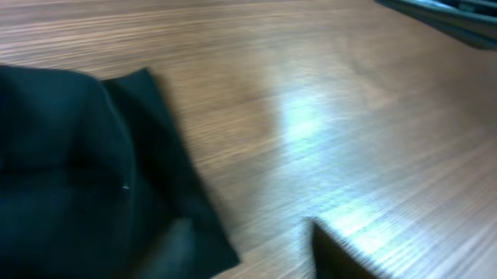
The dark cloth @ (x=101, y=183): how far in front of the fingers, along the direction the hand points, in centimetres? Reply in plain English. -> Moving straight along its axis, the tool tip reaches the level of the dark cloth @ (x=101, y=183) after 8.3cm.
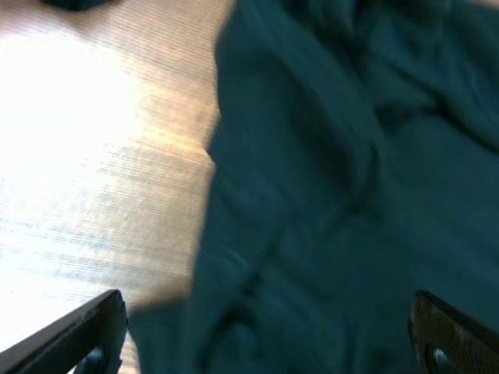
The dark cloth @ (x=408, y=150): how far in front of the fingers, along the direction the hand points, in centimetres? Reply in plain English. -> Moving straight along its axis, the tool tip reaches the level of the dark cloth @ (x=408, y=150) after 16.3cm.
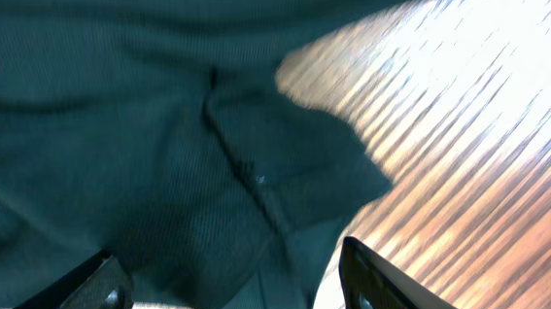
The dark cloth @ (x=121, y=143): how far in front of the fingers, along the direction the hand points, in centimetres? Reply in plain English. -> Moving straight along its axis, the tool tip reaches the level of the dark cloth @ (x=121, y=143) after 2.6cm.
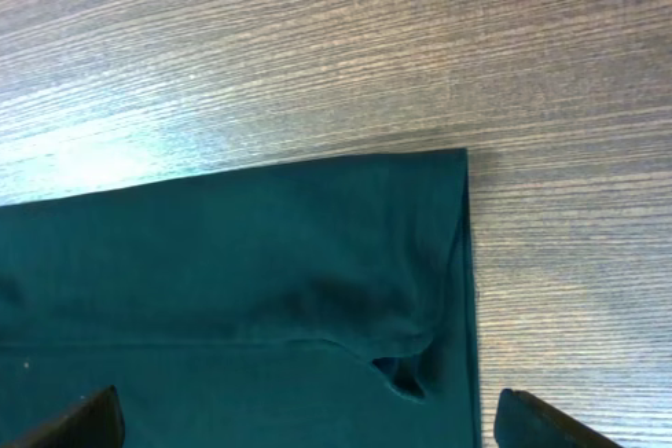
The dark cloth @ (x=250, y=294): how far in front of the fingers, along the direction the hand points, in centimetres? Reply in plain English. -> Moving straight along its axis, the tool tip reaches the level of the dark cloth @ (x=250, y=294) after 14.9cm.
